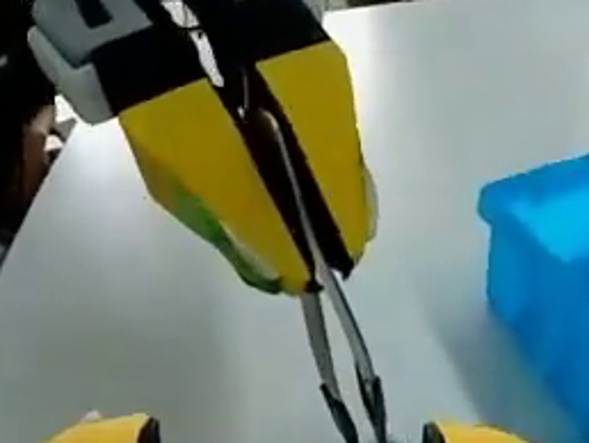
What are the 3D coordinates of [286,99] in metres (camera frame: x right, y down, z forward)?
(-0.002, -0.026, 0.099)

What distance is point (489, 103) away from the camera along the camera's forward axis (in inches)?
14.01

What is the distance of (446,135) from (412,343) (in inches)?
7.27

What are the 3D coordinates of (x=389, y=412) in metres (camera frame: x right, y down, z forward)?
(0.034, 0.068, 0.161)

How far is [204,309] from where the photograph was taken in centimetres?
22.1

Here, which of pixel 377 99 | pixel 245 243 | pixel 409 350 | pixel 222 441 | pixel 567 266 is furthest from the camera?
pixel 377 99

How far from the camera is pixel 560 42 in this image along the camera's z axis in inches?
18.39

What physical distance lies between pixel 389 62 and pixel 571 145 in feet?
0.758

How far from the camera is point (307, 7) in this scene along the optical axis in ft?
0.366

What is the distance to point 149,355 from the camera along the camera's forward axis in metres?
0.201

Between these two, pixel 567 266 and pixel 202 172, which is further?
pixel 567 266

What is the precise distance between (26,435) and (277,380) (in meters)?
0.112

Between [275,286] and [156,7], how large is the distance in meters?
0.079

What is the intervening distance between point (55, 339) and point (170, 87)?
174 mm

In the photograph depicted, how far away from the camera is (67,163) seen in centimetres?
39.5

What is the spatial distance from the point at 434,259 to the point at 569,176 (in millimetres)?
76

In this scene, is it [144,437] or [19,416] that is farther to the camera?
[19,416]

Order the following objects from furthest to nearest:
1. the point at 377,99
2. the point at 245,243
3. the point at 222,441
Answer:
the point at 377,99 → the point at 222,441 → the point at 245,243

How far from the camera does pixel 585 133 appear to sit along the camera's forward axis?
0.970 ft

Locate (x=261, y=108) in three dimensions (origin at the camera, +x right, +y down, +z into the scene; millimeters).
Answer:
(-7, -24, 102)

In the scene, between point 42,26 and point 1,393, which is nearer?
point 42,26

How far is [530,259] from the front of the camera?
147 millimetres

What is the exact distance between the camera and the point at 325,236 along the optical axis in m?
0.094
